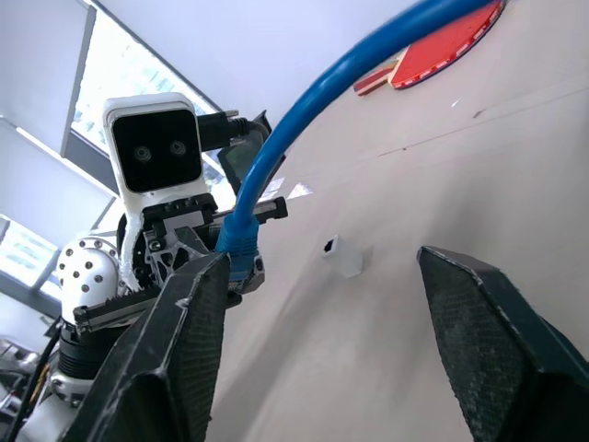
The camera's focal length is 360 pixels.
Do you have the white coupler in sight? Return a boolean.
true
